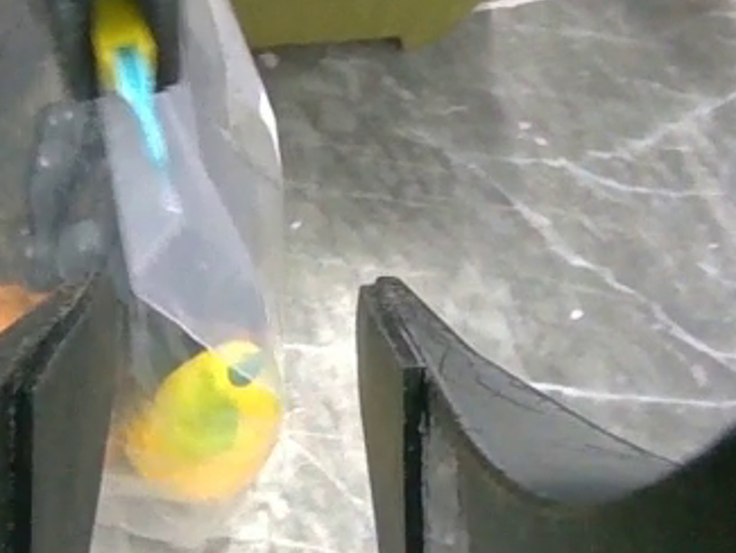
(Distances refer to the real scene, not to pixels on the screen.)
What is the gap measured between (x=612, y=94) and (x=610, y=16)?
4.8cm

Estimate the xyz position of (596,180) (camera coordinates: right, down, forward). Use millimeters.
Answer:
(103, -45, 457)

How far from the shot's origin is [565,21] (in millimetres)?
493

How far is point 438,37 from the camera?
1.508 ft

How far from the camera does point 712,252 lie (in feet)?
1.48

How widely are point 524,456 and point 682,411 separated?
0.36m

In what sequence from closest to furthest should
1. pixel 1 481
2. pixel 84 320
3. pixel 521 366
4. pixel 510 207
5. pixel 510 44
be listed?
1. pixel 1 481
2. pixel 84 320
3. pixel 521 366
4. pixel 510 207
5. pixel 510 44

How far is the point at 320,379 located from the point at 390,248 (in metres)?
0.07

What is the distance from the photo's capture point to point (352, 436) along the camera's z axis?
1.274ft

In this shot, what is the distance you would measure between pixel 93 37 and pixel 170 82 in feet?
0.05

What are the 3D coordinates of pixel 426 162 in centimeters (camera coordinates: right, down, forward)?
(2.6, -5.2, 44.6)

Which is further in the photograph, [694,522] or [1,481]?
[1,481]

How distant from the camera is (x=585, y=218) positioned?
0.45 m

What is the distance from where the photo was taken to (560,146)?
46.1 centimetres

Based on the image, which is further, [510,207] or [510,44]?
[510,44]

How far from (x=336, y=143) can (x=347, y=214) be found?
0.117 feet

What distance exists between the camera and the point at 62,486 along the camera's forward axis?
0.11m

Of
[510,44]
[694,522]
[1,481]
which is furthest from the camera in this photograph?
[510,44]

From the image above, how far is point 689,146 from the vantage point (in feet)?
1.55

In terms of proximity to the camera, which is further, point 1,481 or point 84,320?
point 84,320

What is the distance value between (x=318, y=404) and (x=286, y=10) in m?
0.16

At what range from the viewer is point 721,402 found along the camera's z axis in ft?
1.38

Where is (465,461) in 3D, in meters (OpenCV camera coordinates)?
(0.007, 0.014, 0.081)
